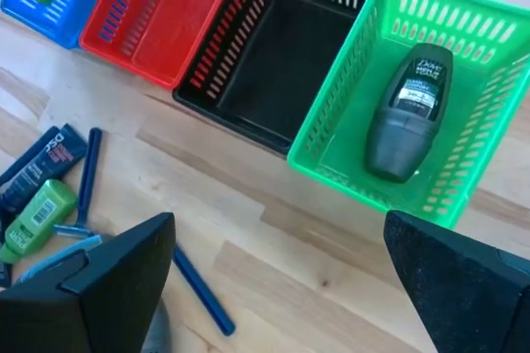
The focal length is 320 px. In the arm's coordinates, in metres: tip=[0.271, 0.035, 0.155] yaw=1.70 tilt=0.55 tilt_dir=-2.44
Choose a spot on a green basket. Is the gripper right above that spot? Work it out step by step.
Green basket: at (498, 35)
Spot straight below the gripper: (334, 215)
Gap right in the image ≈ 0.114 m
Gap up in the image ≈ 0.122 m
Image right, in the arm's axes = (cos(yaw), sin(yaw)) = (cos(1.70), sin(1.70)) = (-0.129, 0.992)
Image up, in the arm's axes = (-sin(yaw), cos(yaw)) = (-0.992, -0.129)
Move = gap right × image right + gap up × image up = 0.114 × (-0.129, 0.992) + 0.122 × (-0.992, -0.129) = (-0.136, 0.097) m
Target = tip + move = (0.271, 0.035) + (-0.136, 0.097) = (0.135, 0.132) m
Distance to move = √((-0.136)² + 0.097²) = 0.167 m
Lined up (within 0.02 m)? 0.167 ≥ 0.02, so no
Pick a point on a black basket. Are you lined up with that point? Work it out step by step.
Black basket: at (273, 40)
Spot straight below the gripper: (334, 215)
Gap right in the image ≈ -0.051 m
Gap up in the image ≈ 0.160 m
Image right, in the arm's axes = (cos(yaw), sin(yaw)) = (cos(1.70), sin(1.70)) = (-0.129, 0.992)
Image up, in the arm's axes = (-sin(yaw), cos(yaw)) = (-0.992, -0.129)
Move = gap right × image right + gap up × image up = -0.051 × (-0.129, 0.992) + 0.160 × (-0.992, -0.129) = (-0.152, -0.071) m
Target = tip + move = (0.271, 0.035) + (-0.152, -0.071) = (0.119, -0.036) m
Distance to move = √((-0.152)² + (-0.071)²) = 0.168 m
Lined up (within 0.02 m)? 0.168 ≥ 0.02, so no
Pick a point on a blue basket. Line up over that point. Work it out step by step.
Blue basket: at (61, 25)
Spot straight below the gripper: (334, 215)
Gap right in the image ≈ -0.245 m
Gap up in the image ≈ 0.180 m
Image right, in the arm's axes = (cos(yaw), sin(yaw)) = (cos(1.70), sin(1.70)) = (-0.129, 0.992)
Image up, in the arm's axes = (-sin(yaw), cos(yaw)) = (-0.992, -0.129)
Move = gap right × image right + gap up × image up = -0.245 × (-0.129, 0.992) + 0.180 × (-0.992, -0.129) = (-0.147, -0.266) m
Target = tip + move = (0.271, 0.035) + (-0.147, -0.266) = (0.124, -0.231) m
Distance to move = √((-0.147)² + (-0.266)²) = 0.304 m
Lined up to begin with (within 0.02 m)? 0.304 ≥ 0.02, so no
